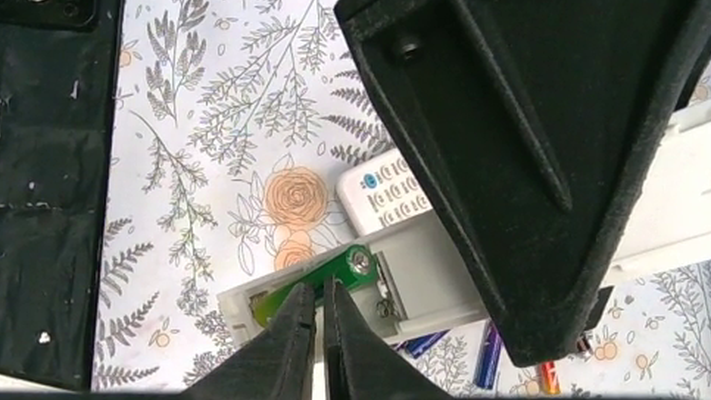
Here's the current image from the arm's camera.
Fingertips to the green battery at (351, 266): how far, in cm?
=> It measures 1.1 centimetres.
